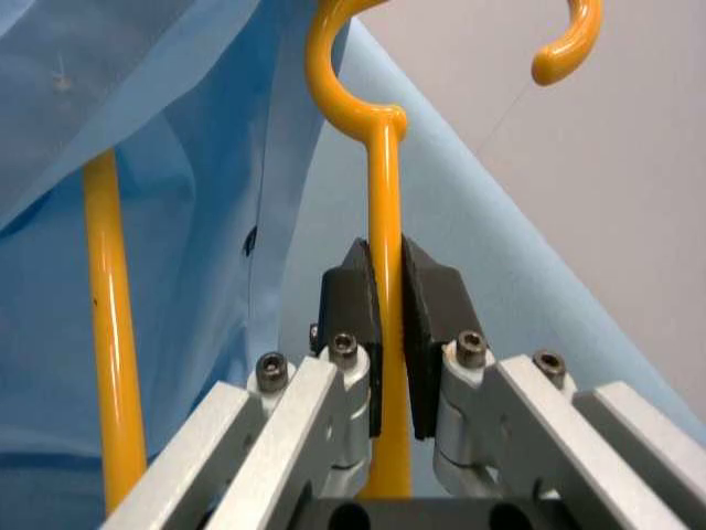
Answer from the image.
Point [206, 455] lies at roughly 6.4 centimeters from the camera.
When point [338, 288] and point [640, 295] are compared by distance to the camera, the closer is point [338, 288].
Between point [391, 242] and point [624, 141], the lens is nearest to point [391, 242].
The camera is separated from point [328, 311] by 10.0 centimeters.
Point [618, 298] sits 44.7 centimeters from the camera.
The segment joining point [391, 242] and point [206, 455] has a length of 7.8 centimeters.
